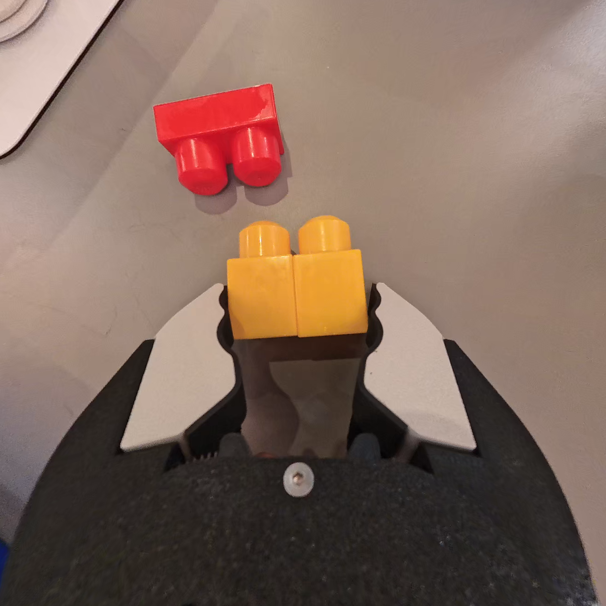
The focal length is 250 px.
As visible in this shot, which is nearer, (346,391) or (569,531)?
(569,531)

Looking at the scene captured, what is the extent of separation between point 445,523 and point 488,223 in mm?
153

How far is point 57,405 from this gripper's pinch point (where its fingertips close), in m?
0.160

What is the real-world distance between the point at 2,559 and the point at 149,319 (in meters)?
0.141

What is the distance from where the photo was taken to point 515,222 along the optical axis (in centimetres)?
14.3

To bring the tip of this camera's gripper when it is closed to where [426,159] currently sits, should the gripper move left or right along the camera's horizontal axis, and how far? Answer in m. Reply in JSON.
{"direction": "right", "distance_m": 0.075}

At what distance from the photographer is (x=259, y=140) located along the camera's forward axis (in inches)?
5.22

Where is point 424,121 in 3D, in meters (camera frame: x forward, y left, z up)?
(0.155, -0.074, 0.111)

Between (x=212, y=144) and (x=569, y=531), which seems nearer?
(x=569, y=531)

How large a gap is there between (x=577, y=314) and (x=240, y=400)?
17.5 cm

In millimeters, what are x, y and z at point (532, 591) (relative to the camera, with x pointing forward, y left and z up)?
(37, -33, -42)

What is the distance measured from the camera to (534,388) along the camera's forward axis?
13.1cm

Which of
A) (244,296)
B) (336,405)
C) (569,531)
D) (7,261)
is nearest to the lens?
(569,531)

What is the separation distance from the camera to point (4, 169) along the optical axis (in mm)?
174

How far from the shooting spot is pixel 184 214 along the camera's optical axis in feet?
0.524

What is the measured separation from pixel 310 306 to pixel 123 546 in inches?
3.49

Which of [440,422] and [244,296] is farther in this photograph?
[244,296]

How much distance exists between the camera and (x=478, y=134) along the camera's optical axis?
15.2 cm

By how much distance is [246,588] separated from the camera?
3.7 cm

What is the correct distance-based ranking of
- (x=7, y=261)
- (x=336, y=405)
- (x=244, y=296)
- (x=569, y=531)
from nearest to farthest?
1. (x=569, y=531)
2. (x=244, y=296)
3. (x=336, y=405)
4. (x=7, y=261)

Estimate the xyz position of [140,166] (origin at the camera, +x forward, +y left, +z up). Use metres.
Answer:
(0.167, 0.106, 0.090)

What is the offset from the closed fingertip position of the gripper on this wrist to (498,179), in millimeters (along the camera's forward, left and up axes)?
(4, -114, 62)

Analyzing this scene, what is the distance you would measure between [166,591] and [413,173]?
0.186 m

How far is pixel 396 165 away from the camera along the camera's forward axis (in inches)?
6.03

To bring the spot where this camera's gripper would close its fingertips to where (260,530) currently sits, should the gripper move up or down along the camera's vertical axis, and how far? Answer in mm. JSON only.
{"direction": "down", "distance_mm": 48}

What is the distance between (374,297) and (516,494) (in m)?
0.077

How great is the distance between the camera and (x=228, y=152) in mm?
147
